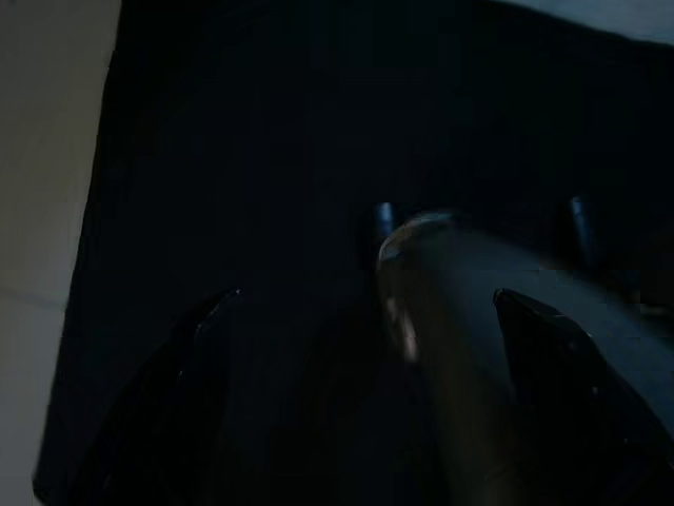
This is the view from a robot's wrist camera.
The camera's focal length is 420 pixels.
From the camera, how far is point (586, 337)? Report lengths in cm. approximately 8.3 cm
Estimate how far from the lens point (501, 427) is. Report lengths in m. approximately 0.100 m
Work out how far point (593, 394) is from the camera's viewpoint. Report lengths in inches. approximately 2.8 in
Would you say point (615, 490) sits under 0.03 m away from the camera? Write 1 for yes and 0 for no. 0
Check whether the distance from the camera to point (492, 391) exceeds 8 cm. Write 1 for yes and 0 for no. 1
